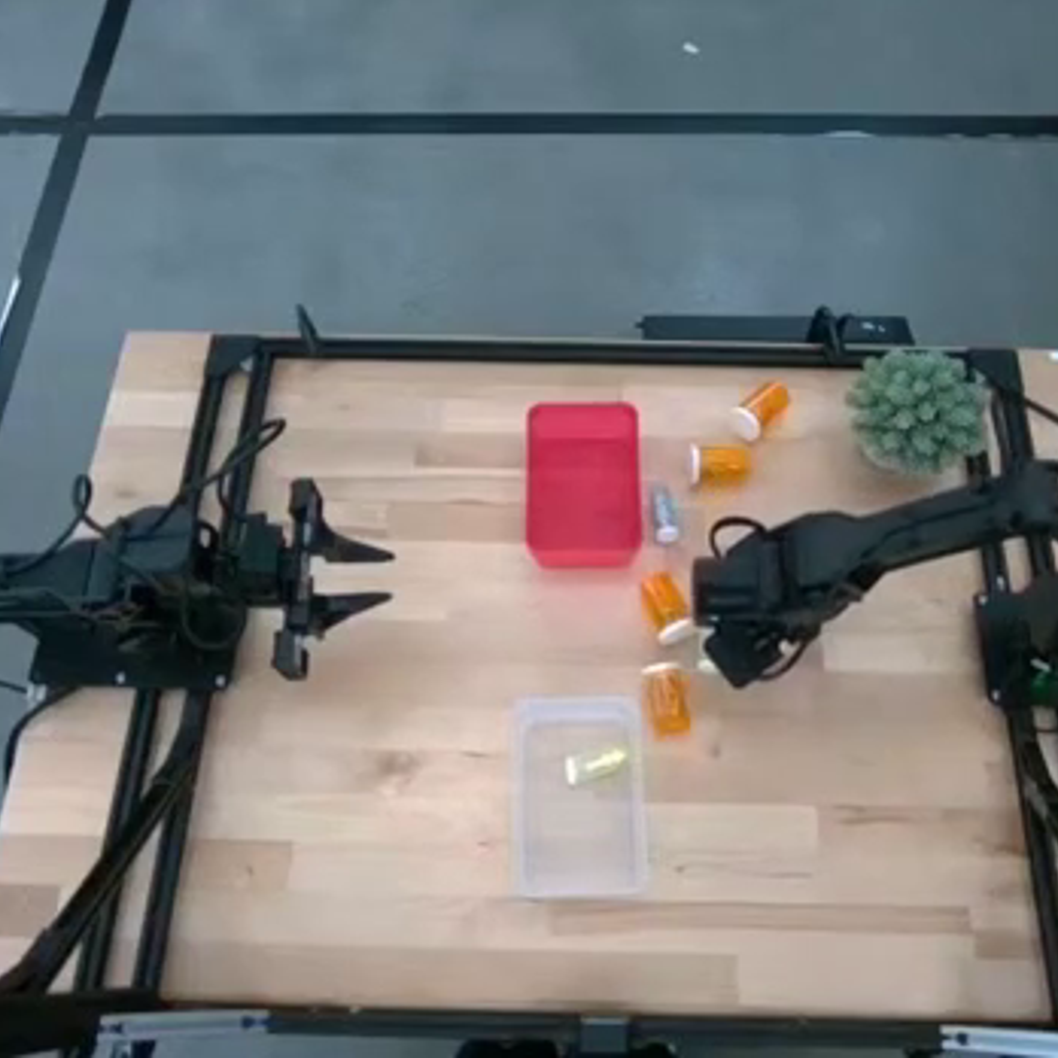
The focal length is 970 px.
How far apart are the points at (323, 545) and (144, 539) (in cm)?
15.4
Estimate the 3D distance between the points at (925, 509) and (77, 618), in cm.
78.4
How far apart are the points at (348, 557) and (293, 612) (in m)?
0.079
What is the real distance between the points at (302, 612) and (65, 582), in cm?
21.5
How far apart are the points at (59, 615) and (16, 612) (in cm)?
3.9
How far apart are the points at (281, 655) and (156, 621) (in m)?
0.160
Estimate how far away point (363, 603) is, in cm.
88.2
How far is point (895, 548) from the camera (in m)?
0.760
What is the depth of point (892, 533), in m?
0.766
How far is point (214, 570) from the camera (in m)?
0.867
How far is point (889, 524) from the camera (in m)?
0.771
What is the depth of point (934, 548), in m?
0.754
